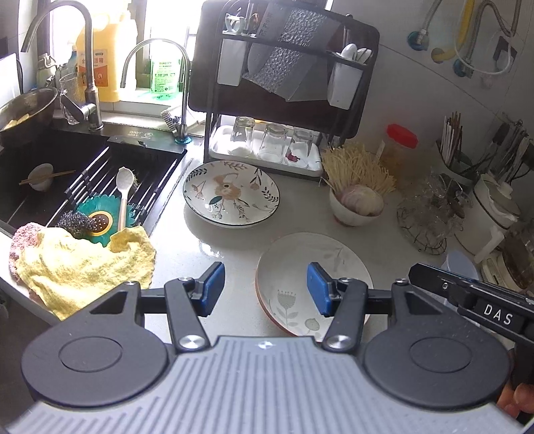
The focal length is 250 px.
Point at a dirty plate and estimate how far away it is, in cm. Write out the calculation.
Position in the image: (229, 193)
Endpoints: (183, 193), (279, 193)
Apparent size = 279 - 183 = 96 px
Real size ≈ 18.9 cm
Distance = focal length × real size / apparent size = 250 × 18.9 / 96 = 49.2 cm
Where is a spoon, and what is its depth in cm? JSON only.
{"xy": [125, 177], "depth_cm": 54.4}
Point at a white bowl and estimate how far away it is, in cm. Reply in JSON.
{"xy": [347, 217], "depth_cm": 47.2}
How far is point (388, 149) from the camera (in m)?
0.603
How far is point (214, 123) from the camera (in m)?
0.549
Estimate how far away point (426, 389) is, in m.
0.037
